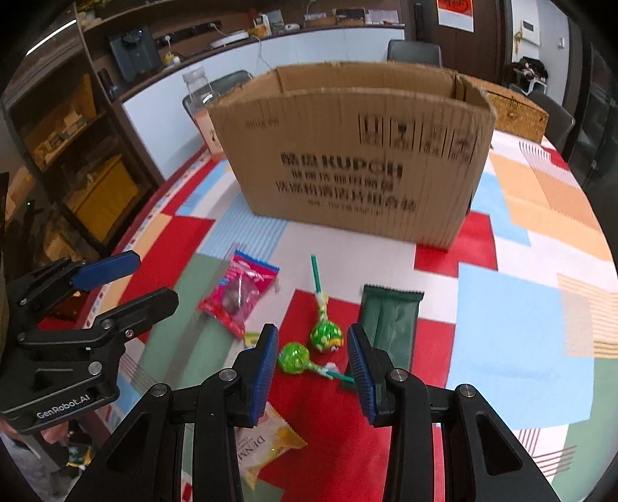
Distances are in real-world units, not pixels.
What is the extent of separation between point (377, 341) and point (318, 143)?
6.36 inches

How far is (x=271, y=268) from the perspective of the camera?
0.220 metres

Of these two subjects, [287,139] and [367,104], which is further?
[287,139]

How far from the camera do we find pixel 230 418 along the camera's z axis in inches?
2.50

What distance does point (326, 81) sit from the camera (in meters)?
0.232

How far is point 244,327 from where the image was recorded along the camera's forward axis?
0.660 ft

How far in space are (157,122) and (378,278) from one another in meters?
1.071

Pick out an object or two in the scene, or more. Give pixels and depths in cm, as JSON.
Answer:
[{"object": "box", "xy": [348, 155], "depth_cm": 16.8}, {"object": "lollipops", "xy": [326, 336], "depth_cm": 17.4}]

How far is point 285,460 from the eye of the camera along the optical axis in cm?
14.2

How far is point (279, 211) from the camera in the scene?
26.7cm

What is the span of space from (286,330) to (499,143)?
51.9 cm

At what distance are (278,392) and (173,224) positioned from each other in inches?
11.49

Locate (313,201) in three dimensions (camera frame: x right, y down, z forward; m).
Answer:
(0.001, -0.064, 0.230)

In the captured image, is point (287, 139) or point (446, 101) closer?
point (446, 101)

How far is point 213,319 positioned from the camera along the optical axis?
0.223 metres

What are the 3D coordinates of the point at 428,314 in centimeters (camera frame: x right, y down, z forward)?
(10.2, 4.3, 18.9)

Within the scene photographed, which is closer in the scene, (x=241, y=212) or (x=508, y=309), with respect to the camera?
(x=508, y=309)

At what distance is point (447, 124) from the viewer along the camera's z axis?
0.113 meters
